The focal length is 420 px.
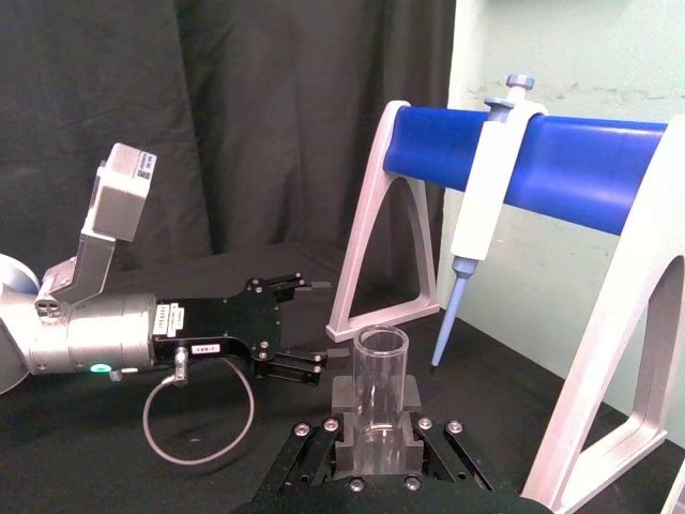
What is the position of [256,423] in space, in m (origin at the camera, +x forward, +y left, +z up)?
(0.399, 0.081, -0.157)

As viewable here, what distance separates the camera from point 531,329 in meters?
0.845

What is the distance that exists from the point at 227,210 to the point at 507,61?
566mm

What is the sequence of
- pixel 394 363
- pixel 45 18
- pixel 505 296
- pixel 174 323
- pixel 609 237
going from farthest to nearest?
pixel 505 296
pixel 609 237
pixel 45 18
pixel 174 323
pixel 394 363

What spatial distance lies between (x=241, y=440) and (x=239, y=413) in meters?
0.033

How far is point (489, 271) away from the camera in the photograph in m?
0.900

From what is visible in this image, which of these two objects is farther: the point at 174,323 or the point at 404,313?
the point at 404,313

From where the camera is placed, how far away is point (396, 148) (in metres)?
0.444

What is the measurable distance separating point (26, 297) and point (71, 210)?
1.324 ft

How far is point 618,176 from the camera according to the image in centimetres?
26.2

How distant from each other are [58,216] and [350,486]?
0.696 metres

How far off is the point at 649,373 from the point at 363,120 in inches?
24.15

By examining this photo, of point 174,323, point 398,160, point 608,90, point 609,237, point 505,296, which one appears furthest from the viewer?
point 505,296

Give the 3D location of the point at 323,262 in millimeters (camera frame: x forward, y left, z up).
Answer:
(737, 32, -9)

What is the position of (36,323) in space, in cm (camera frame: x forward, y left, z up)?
(28.6, 20.9, -4.5)

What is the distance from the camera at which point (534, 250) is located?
0.794 metres

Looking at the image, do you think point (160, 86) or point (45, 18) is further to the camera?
point (160, 86)

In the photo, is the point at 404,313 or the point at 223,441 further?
the point at 404,313

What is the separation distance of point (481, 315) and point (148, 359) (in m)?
0.789

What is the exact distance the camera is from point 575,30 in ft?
2.080

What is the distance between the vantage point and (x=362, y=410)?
14.1 cm

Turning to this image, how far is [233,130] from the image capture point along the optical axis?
71.5 centimetres

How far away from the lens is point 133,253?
0.709 metres
